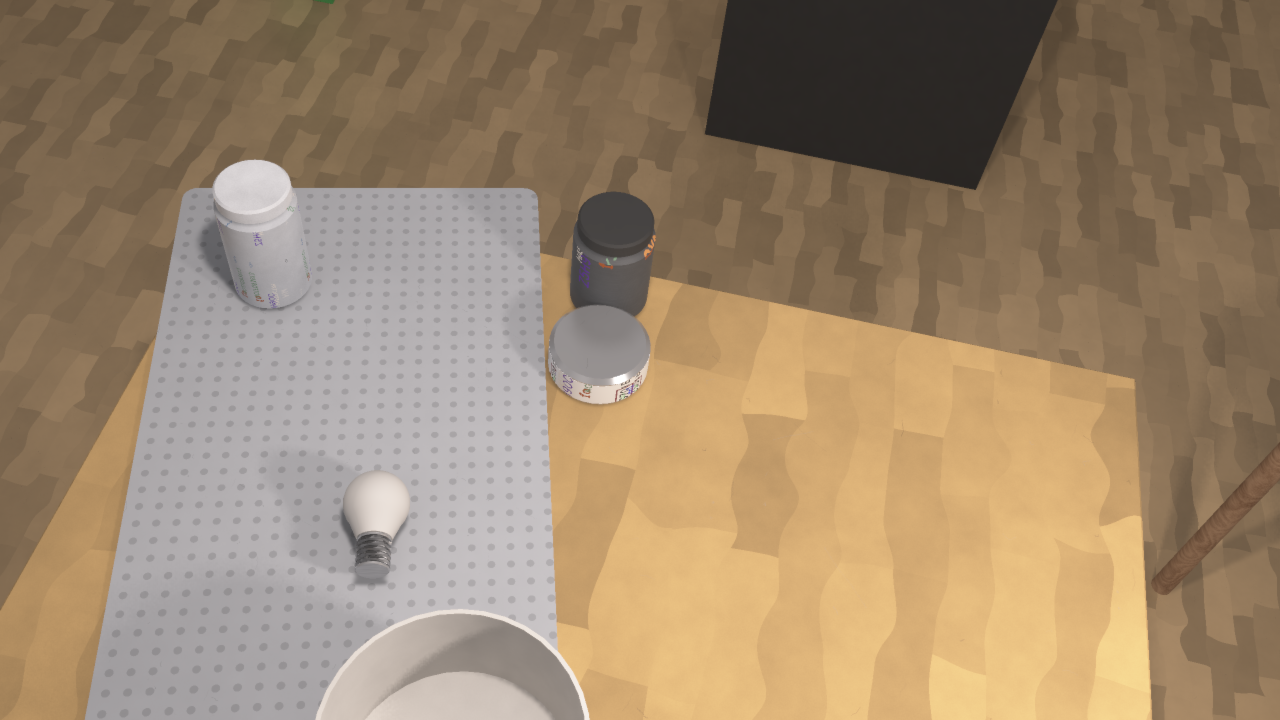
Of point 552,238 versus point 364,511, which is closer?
point 364,511

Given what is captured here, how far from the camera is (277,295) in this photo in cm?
104.1

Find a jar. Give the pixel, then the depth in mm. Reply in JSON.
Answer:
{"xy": [262, 233], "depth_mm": 979}

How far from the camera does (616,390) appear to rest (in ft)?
3.33

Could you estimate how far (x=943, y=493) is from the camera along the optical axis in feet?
3.31

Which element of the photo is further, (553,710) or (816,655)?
(816,655)

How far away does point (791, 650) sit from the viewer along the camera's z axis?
3.006ft

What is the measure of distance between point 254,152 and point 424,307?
1.11m

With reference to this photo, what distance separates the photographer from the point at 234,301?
41.75 inches

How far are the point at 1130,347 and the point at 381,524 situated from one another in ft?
4.71

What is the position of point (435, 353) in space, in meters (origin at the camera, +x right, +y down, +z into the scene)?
(-0.173, -0.006, 1.046)

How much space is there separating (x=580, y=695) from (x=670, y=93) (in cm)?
159.8

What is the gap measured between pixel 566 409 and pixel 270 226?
0.914 ft

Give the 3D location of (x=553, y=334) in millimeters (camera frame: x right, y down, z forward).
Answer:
(-72, -21, 1029)

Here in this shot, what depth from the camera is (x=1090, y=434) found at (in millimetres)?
1058

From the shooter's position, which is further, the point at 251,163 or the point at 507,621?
the point at 251,163

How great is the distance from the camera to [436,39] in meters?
2.25

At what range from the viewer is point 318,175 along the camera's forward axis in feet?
6.65
